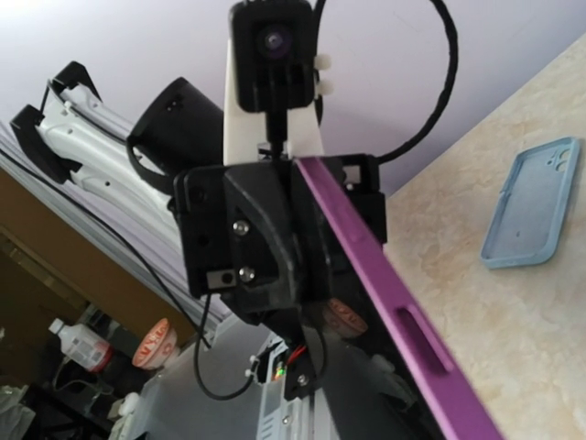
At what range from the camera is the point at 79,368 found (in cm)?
311.3

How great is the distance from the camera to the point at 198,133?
0.902 ft

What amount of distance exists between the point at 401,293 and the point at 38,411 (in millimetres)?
3452

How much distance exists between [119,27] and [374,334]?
0.67 metres

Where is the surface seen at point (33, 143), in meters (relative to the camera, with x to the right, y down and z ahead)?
(-0.249, -0.075, 0.419)

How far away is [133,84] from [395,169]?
1.358 ft

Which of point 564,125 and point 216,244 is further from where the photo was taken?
point 564,125

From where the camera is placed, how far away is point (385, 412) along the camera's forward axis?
80mm

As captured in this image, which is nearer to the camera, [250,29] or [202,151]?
[250,29]

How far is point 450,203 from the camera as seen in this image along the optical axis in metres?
0.53

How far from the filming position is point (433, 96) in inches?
25.39

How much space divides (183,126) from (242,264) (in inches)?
4.37

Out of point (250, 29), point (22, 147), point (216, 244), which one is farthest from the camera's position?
point (22, 147)

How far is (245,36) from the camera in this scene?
0.18 metres

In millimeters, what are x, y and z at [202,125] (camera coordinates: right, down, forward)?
(-51, -57, 276)

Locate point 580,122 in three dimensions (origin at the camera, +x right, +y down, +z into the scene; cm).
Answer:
(30.4, -10.2, 43.4)

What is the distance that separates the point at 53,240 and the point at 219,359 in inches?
43.90

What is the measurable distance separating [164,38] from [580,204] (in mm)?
559

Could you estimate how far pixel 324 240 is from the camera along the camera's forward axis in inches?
5.07

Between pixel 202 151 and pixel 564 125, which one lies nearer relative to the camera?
pixel 202 151

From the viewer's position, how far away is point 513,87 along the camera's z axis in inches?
24.84

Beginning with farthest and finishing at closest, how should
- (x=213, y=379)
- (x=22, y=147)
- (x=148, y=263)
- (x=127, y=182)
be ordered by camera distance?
(x=148, y=263) > (x=213, y=379) > (x=22, y=147) > (x=127, y=182)

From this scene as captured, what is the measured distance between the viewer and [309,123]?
22.4cm
